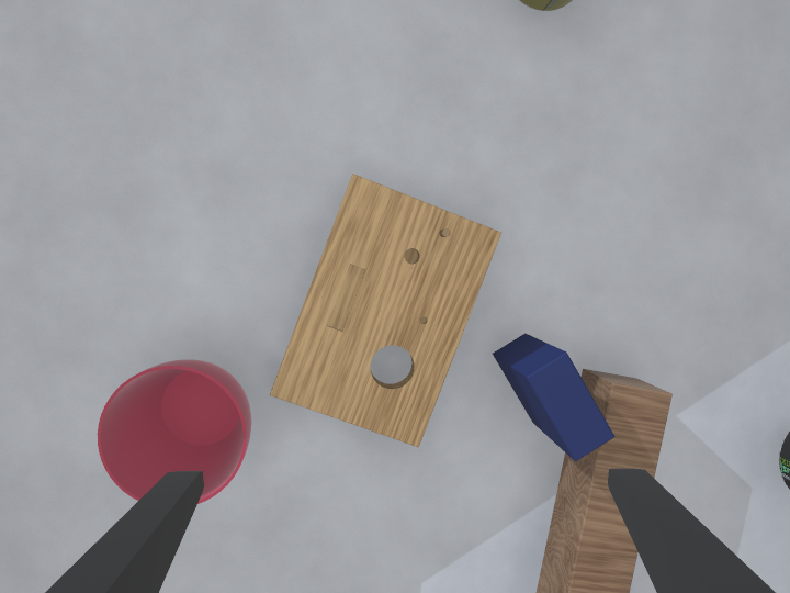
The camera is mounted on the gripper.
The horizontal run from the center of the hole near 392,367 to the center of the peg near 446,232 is 91 millimeters.
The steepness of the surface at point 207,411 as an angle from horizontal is 0 degrees.
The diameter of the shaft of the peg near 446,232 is 5 millimeters.
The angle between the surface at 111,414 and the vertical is 2 degrees.
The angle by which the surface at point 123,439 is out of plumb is 7 degrees.
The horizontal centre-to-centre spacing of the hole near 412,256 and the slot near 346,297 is 49 millimeters.
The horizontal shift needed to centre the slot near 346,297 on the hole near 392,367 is 53 millimeters.
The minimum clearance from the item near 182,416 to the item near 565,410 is 154 millimeters.
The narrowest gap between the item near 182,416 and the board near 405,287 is 14 millimeters.
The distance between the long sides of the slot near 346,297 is 11 millimeters.
